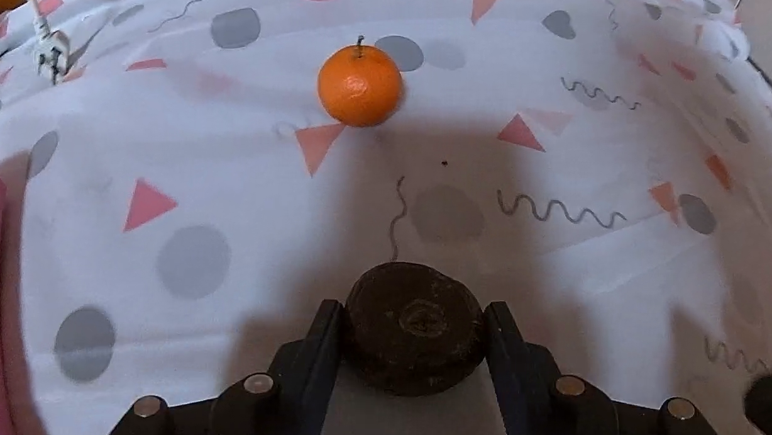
In reality, the dark brown wrinkled fruit is 0.04 metres wide.
In reality, the orange mandarin is 0.04 metres wide.
Of the two, the orange mandarin and the dark brown wrinkled fruit, the one nearest the camera is the dark brown wrinkled fruit.
